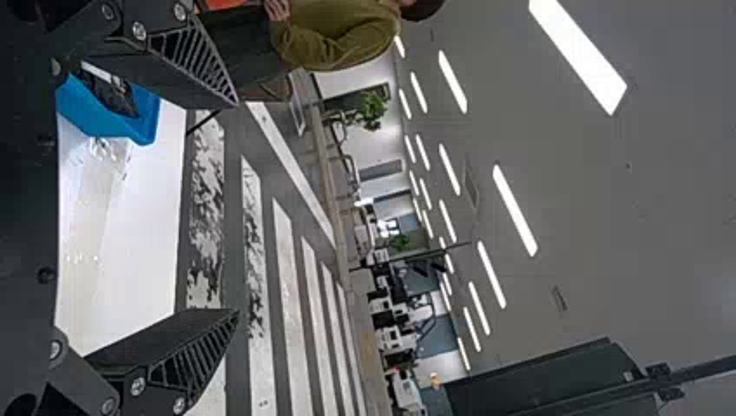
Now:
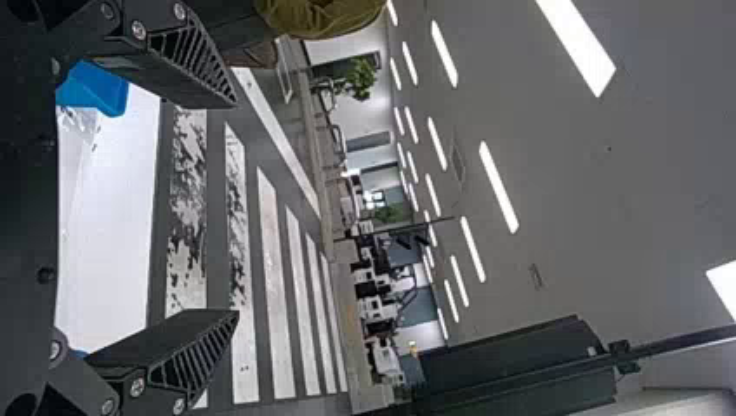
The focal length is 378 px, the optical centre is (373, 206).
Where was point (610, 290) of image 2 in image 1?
[639, 311]
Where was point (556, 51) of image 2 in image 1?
[564, 72]
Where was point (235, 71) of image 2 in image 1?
[249, 106]
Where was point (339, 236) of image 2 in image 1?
[355, 265]
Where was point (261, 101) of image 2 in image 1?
[275, 135]
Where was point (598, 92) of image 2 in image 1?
[610, 110]
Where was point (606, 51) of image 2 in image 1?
[616, 70]
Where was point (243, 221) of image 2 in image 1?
[260, 252]
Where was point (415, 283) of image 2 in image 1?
[433, 312]
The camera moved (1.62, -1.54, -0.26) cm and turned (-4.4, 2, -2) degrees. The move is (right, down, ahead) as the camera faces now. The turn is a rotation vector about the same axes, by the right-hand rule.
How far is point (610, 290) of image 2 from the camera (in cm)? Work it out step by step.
In image 1: (639, 311)
Lens distortion: small
Without the rotation = (639, 311) rotated by (4.4, -2, 2) degrees = (612, 287)
Shift in y = 287 − 290 = -3 px, too small to triangulate
Estimated depth ≈ 288.7 cm
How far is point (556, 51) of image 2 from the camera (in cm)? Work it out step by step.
In image 1: (564, 72)
Lens distortion: small
Without the rotation = (564, 72) rotated by (4.4, -2, 2) degrees = (558, 48)
Shift in y = 48 − 51 = -3 px, too small to triangulate
Estimated depth ≈ 298.5 cm
